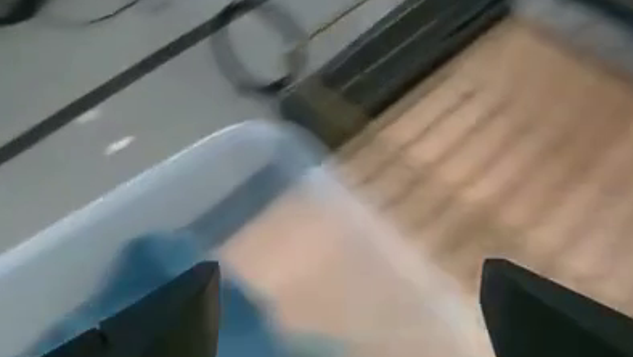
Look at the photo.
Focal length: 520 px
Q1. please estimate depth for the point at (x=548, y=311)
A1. About 8.2 cm

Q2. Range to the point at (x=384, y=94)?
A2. About 45.2 cm

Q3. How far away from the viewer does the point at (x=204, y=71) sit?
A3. About 172.7 cm

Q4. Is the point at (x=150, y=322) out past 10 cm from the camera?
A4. Nope

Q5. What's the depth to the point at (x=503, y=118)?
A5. About 45.3 cm

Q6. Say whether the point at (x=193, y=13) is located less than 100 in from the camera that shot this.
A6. Yep

